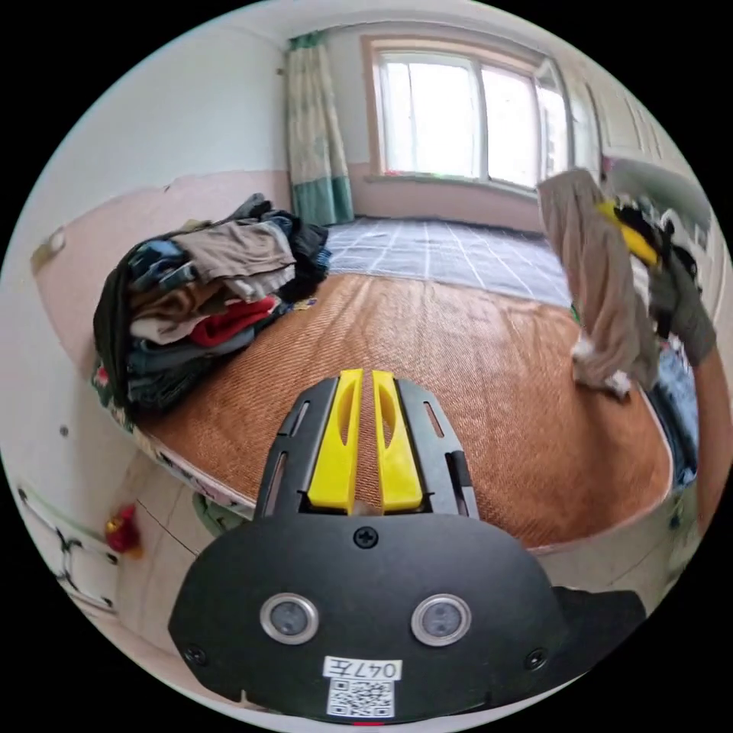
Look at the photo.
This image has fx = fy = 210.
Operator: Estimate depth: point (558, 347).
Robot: About 0.996 meters from the camera.
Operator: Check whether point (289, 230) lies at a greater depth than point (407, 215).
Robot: Nope.
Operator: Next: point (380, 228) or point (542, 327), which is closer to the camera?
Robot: The closer one is point (542, 327).
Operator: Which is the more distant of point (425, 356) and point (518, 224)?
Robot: Point (518, 224) is the more distant one.
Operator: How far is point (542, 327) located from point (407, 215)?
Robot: ~4.275 meters
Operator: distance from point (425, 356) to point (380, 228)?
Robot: Roughly 3.350 meters.
